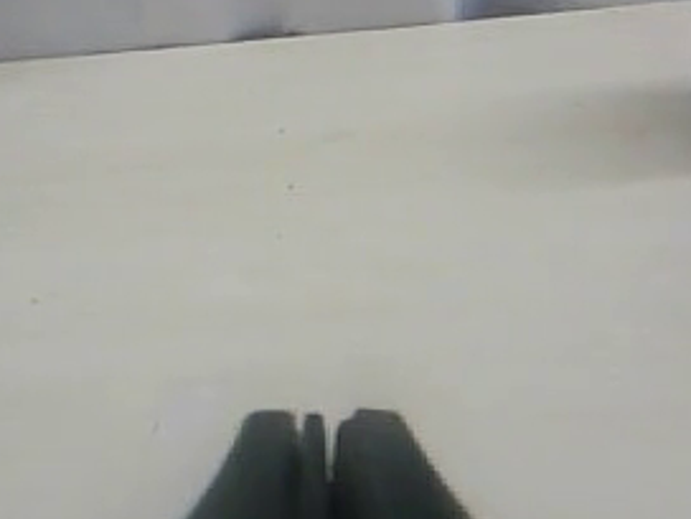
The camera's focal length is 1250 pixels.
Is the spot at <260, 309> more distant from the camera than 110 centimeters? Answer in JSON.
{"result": false}

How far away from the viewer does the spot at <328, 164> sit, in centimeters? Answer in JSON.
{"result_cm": 56.2}

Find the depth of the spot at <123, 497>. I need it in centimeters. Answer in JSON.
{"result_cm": 39.5}

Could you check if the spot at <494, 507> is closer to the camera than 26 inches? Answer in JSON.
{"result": true}

